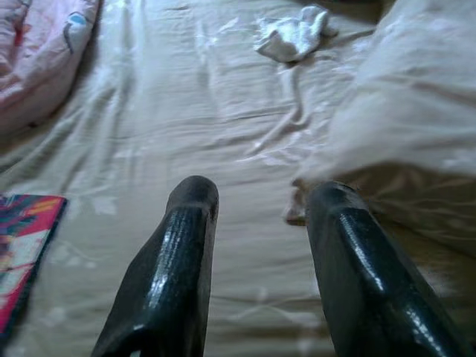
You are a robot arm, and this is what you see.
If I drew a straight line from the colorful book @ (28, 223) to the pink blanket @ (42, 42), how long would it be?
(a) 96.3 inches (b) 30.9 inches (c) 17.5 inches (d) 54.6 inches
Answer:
(c)
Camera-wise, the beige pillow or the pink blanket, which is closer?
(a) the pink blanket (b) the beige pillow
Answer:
(b)
